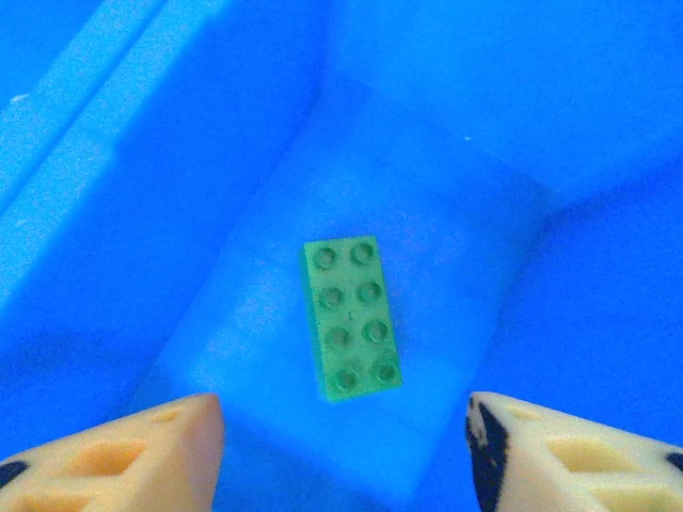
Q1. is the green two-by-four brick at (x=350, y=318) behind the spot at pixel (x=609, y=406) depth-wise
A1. Yes

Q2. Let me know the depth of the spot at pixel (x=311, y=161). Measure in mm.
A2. Approx. 200 millimetres

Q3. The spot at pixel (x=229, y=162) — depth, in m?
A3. Approx. 0.14 metres

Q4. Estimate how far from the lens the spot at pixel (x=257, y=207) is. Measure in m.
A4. Approx. 0.19 metres

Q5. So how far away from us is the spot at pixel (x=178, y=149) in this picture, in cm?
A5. Approx. 11 centimetres

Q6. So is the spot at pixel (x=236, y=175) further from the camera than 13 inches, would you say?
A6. No

